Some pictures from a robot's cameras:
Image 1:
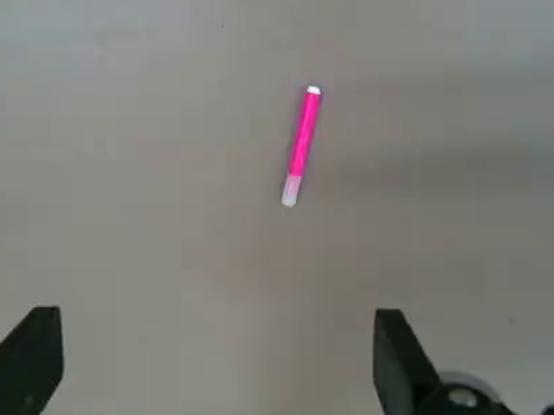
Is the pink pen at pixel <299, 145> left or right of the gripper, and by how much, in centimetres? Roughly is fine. right by 5
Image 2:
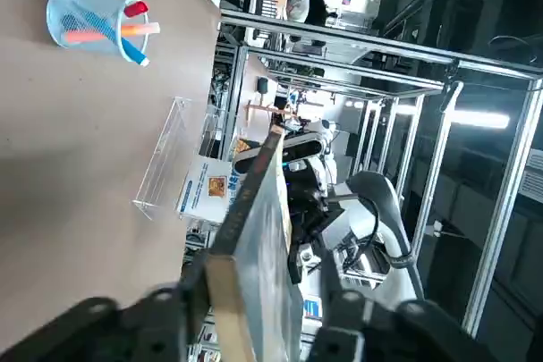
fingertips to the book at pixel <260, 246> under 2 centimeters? Yes.
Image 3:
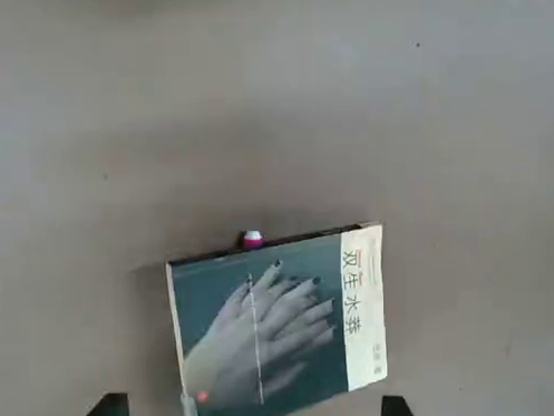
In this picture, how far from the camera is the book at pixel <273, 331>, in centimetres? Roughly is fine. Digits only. 38
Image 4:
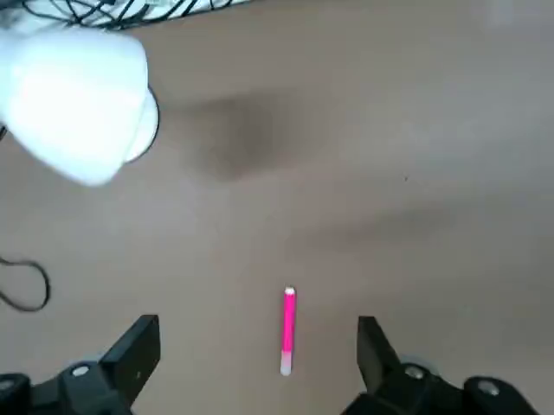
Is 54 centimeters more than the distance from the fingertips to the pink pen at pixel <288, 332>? Yes.
